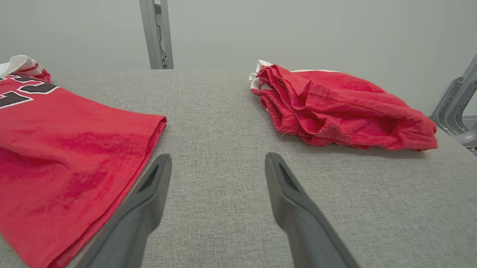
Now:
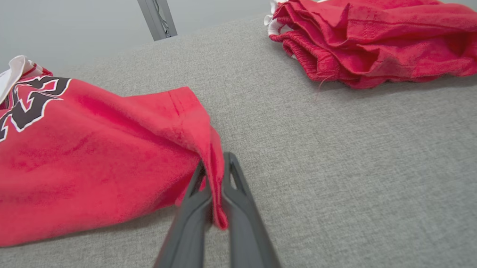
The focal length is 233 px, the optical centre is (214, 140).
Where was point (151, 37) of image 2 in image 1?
[149, 63]
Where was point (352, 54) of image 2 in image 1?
[308, 118]
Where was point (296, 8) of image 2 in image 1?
[274, 73]
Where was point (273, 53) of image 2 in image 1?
[251, 103]
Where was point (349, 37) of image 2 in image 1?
[306, 105]
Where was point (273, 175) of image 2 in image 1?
[233, 199]
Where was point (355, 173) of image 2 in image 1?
hidden
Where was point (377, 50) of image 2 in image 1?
[325, 119]
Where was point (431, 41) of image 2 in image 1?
[367, 119]
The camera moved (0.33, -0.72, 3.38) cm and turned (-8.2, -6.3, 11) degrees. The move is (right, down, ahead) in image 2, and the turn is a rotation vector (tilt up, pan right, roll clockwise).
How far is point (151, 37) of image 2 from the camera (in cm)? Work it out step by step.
Same point in image 1: (149, 63)
Lens distortion: small
Without the rotation = (149, 63) rotated by (8.2, 6.3, -11) degrees = (156, 39)
Parallax in x = 156 - 151 = 5 px, too small to triangulate
Depth by eye ≈ 62.1 cm
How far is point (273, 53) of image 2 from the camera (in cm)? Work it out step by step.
Same point in image 1: (251, 103)
Lens distortion: small
Without the rotation = (251, 103) rotated by (8.2, 6.3, -11) degrees = (268, 57)
Parallax in x = 268 - 273 = -5 px, too small to triangulate
Depth by eye ≈ 23.7 cm
